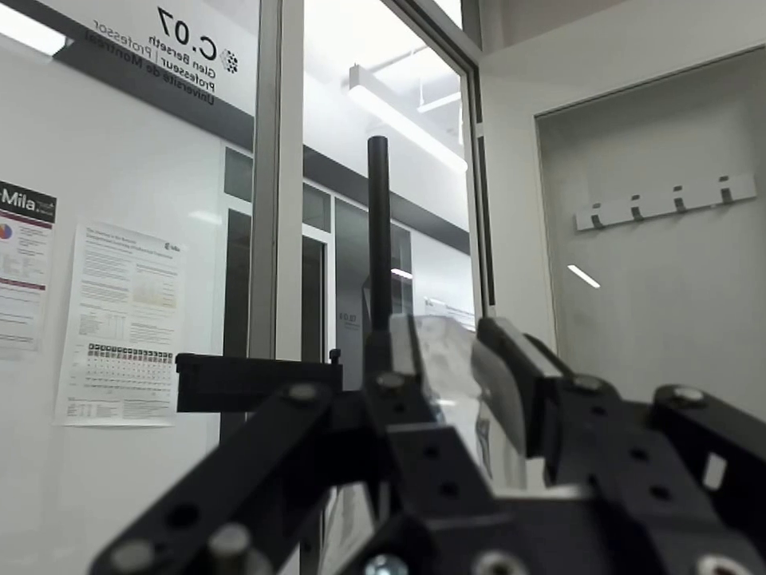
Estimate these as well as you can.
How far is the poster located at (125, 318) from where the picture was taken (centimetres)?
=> 256.1 cm.
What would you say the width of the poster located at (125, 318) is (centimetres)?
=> 51.8 cm.
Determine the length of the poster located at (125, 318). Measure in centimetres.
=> 84.6 cm.
